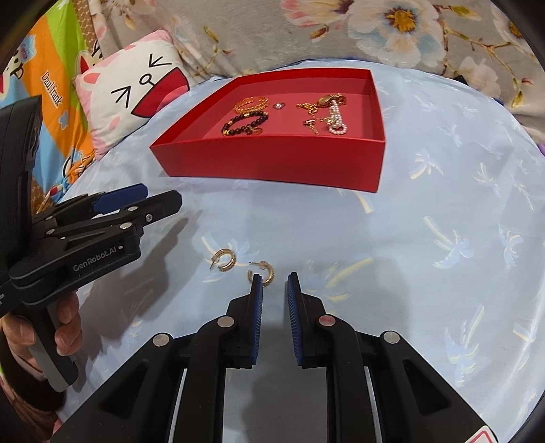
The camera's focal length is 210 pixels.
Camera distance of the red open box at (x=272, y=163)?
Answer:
171 mm.
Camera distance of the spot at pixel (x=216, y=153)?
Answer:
181 mm.
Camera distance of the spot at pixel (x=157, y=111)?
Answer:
450 mm.
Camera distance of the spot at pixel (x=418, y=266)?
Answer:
114 mm.
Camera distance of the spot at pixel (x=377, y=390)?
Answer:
53 mm.
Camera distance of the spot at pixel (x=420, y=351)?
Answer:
84 mm.
